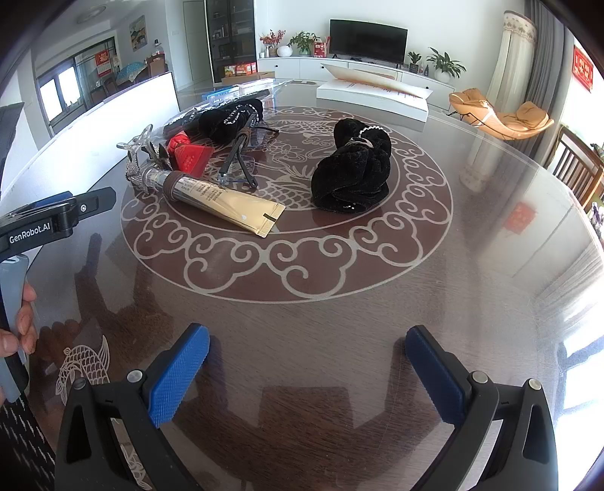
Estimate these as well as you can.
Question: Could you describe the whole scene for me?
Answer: A glossy dark brown table with a round, pale scroll pattern fills most of the view, holding a gold tube, a bunched black velvety item and a small cluster of other things. Two black gripper jaws with blue pads reach in from the bottom, and a hand holds another device at the left. Behind the table is a bright living room with plants, a white cabinet and a tan chair.

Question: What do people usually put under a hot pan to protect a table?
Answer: A trivet

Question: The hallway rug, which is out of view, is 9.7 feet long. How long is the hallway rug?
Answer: 9.7 feet

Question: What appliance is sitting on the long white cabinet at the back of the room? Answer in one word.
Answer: Television

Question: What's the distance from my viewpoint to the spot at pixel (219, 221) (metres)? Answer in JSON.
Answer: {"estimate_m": 0.163}

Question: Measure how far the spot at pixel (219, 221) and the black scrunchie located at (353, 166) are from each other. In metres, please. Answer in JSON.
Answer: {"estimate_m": 0.103}

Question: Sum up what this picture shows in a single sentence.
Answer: A gripper's view across a shiny patterned table with a few small personal items on it, in a bright living room.

